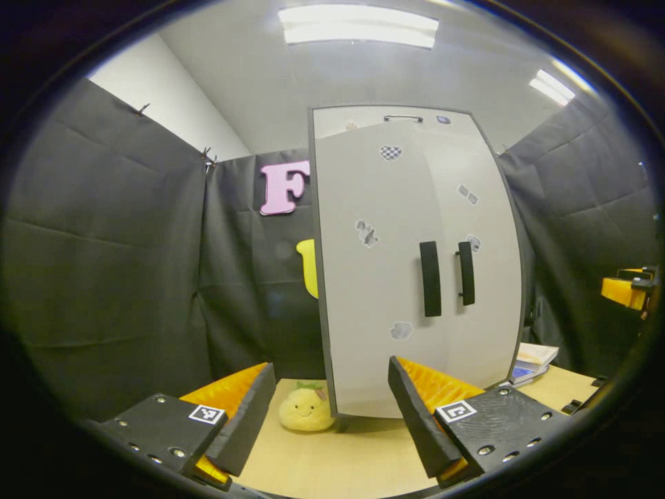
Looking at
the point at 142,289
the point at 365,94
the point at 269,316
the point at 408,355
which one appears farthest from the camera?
the point at 365,94

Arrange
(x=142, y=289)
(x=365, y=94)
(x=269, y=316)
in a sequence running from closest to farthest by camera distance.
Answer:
(x=142, y=289)
(x=269, y=316)
(x=365, y=94)

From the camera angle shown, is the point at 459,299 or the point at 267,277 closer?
the point at 459,299

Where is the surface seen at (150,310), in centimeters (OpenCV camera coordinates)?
(-73.4, 27.7, 63.8)

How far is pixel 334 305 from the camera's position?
48.2 centimetres

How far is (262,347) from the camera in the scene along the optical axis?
989 millimetres

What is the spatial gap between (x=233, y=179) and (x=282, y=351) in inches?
44.91

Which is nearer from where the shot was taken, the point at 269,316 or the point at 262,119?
the point at 269,316

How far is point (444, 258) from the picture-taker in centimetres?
46.3

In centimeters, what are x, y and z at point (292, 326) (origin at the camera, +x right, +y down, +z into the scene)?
(-19.6, 43.0, 102.2)

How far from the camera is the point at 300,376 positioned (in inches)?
38.11

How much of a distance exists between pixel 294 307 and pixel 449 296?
2.544ft

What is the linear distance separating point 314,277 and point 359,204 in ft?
2.102

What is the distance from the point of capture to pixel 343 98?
204.0 cm

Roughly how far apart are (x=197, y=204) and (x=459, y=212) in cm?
125.6

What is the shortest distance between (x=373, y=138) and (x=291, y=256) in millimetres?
762

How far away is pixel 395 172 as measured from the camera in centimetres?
50.0

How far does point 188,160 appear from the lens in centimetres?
101.3

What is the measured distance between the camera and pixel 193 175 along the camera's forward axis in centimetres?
106.7

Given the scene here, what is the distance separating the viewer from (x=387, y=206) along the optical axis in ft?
1.609

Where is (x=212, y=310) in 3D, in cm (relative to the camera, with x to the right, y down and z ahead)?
(-62.8, 36.3, 99.5)

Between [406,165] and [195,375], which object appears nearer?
[406,165]

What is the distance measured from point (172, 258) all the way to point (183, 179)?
523 mm
